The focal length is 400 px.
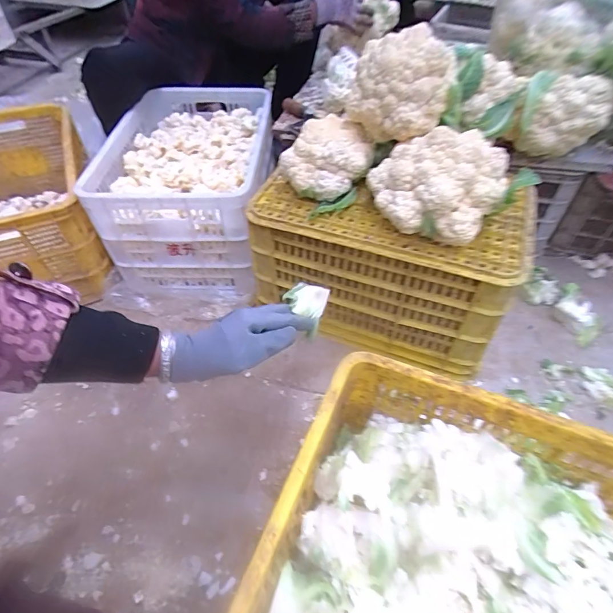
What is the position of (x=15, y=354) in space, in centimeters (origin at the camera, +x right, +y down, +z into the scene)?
(-26.9, 4.5, 36.8)

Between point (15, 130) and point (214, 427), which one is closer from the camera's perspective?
point (214, 427)

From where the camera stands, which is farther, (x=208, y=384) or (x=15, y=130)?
(x=15, y=130)

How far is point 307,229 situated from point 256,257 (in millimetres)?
152

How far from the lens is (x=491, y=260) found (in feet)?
2.201

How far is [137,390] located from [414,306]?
23.11 inches

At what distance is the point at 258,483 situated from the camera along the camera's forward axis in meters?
0.710

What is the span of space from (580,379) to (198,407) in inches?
31.79

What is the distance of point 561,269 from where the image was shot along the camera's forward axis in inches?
43.33

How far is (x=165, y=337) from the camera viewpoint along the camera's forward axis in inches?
17.31

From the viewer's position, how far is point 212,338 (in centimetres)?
45.9

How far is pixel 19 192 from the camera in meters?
1.198

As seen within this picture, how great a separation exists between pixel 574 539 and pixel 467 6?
2342 mm

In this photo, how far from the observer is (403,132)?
0.691 metres

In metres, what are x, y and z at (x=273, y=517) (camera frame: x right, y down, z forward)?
(-0.034, 0.219, 0.412)

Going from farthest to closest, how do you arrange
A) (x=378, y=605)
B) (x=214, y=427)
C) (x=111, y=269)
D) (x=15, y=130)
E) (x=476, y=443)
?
(x=15, y=130) → (x=111, y=269) → (x=214, y=427) → (x=476, y=443) → (x=378, y=605)

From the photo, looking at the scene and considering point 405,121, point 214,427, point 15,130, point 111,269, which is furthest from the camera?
point 15,130

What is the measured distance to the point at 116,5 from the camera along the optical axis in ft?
6.945

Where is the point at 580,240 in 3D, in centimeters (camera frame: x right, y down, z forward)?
(76.4, -18.4, 111.1)

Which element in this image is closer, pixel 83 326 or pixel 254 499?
pixel 83 326

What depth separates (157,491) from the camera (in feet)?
2.316

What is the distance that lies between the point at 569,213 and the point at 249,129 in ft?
2.903

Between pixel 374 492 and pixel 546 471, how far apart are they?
0.234 m
